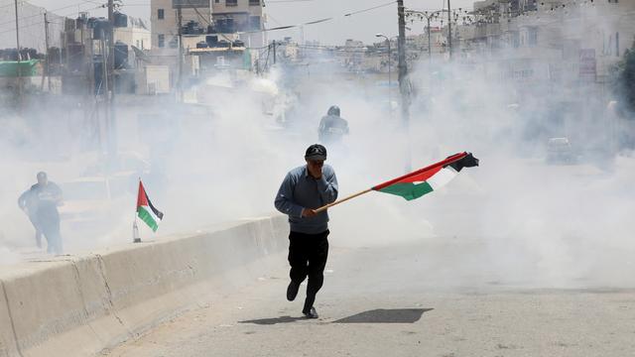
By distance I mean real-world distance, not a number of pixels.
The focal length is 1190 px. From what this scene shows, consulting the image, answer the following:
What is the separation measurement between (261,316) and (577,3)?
93.3ft

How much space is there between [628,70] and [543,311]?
35.1 metres

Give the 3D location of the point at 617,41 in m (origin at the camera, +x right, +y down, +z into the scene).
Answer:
(10.66, -4.88, 42.25)

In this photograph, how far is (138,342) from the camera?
30.8 feet

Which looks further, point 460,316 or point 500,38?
point 500,38

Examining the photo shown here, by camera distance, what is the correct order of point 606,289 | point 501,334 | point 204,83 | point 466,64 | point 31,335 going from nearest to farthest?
point 31,335
point 501,334
point 606,289
point 466,64
point 204,83

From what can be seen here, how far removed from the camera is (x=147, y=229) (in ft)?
87.7

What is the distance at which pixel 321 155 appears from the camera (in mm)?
10055

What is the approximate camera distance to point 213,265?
1295cm

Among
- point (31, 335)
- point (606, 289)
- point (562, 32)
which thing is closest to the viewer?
point (31, 335)

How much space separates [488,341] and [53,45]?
74533mm

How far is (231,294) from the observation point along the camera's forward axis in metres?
13.2

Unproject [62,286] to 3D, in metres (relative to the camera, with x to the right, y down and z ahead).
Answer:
(-1.75, 0.74, 8.16)

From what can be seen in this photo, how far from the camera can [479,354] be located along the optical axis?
26.6 feet

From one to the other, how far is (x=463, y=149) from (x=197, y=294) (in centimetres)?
3934

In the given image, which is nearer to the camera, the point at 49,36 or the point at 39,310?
the point at 39,310

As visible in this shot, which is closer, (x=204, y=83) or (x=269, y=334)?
(x=269, y=334)

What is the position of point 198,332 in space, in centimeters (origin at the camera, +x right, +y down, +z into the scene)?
(-98, 127, 981)

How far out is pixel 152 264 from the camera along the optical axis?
10586mm

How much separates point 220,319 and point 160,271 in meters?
0.72

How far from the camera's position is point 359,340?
8.85 metres

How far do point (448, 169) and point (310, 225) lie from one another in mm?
1865

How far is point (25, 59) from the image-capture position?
73.2m
